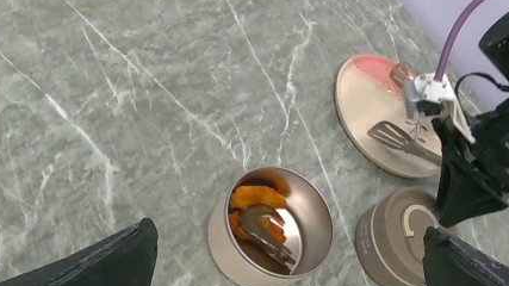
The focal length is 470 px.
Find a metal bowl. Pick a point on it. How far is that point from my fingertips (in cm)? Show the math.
Where the fingertips would meet: at (288, 236), depth ~ 14.9 cm
Metal bowl: at (241, 260), depth ~ 41.9 cm
Ahead = object depth - fingertip depth = 41.9 - 14.9 = 27.0 cm
Right of the fingertips ~ -5.3 cm
Down from the fingertips ~ 5.4 cm
Straight-line distance = sqrt(ahead**2 + right**2 + down**2) = sqrt(27.0**2 + (-5.3)**2 + 5.4**2) = 28.0 cm
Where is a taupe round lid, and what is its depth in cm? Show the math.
Location: (410, 207)
Edges: (410, 188), (410, 283)
Span in pixels = 283 - 188 = 95 px
Actual span ~ 11.1 cm
Depth = focal length * actual span / span in pixels = 470 * 11.1 / 95 = 54.9 cm
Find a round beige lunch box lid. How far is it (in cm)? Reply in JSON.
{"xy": [392, 230], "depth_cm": 52.0}
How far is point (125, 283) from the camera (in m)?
0.126
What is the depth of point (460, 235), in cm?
65.9
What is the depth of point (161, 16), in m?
0.569
